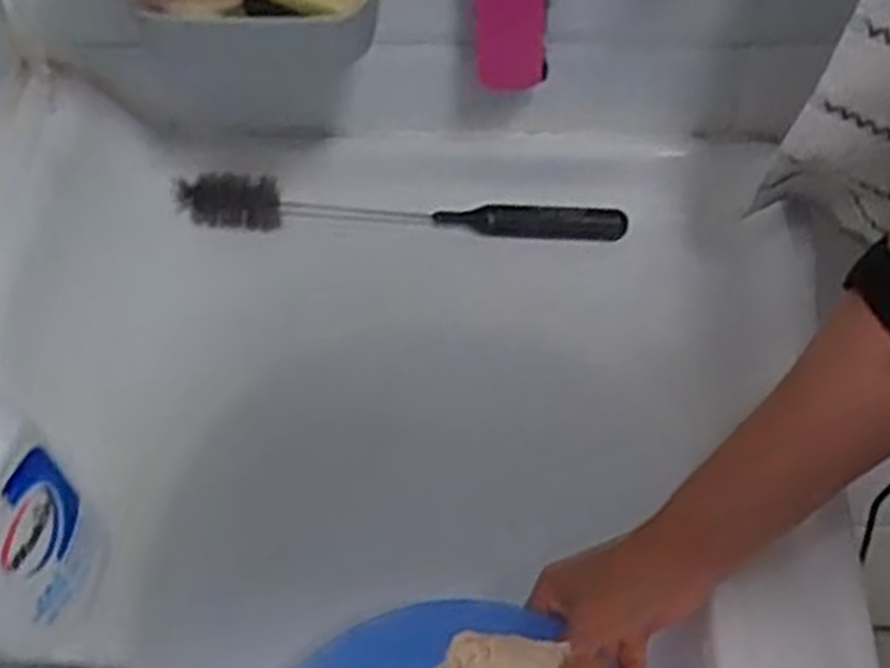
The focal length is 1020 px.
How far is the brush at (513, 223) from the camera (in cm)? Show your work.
Opposite edges: (175, 197), (623, 237)
Real size parallel to the image plane ≈ 29.6 cm
Apparent size = √((623 − 175)² + (237 − 197)²) = 450 px
Distance from the camera = focal length × real size / apparent size = 1020 × 29.6 / 450 = 67.1 cm
